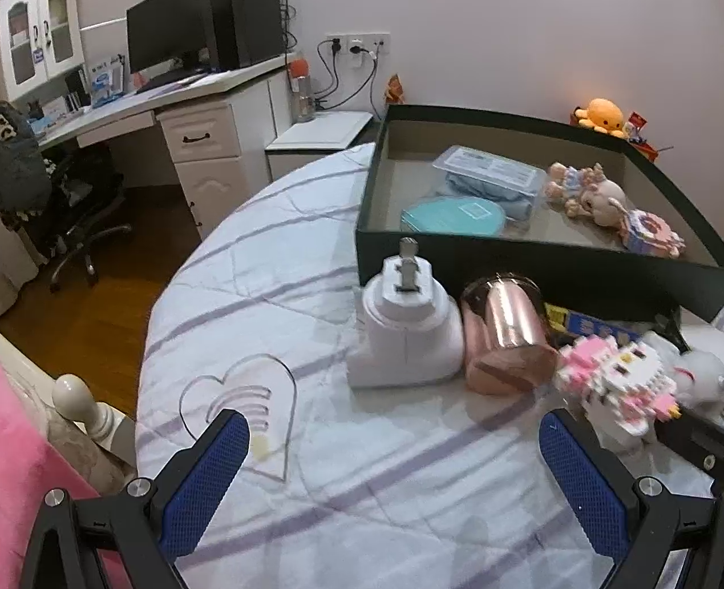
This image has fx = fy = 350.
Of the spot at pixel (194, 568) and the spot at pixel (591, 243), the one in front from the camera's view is the spot at pixel (194, 568).
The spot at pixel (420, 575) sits 10.2 cm from the camera.
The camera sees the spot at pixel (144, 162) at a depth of 174.5 cm.
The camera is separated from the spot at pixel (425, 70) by 113.9 cm.
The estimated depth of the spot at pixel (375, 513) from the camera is 12.2 cm.
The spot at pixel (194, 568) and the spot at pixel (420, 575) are 9.7 cm apart.
